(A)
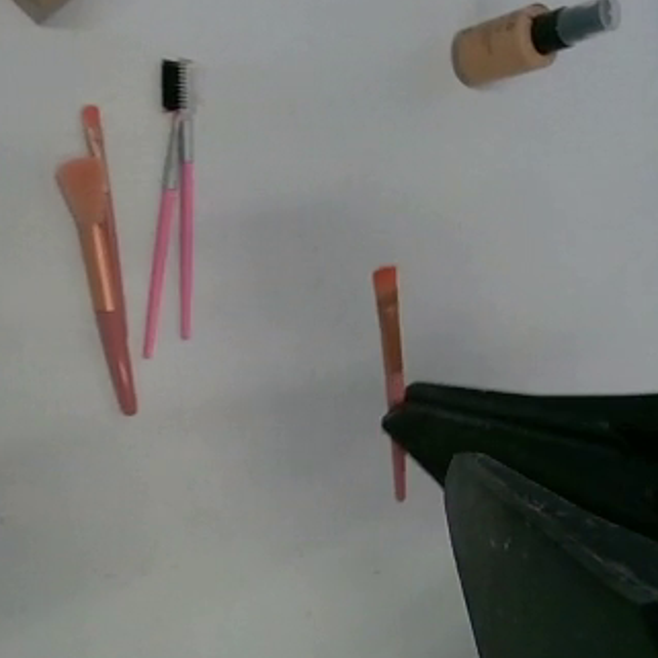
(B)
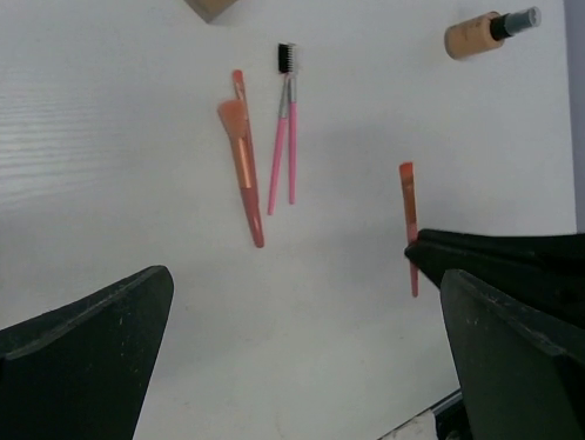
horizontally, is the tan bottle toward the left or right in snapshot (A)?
right
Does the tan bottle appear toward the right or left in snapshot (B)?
right
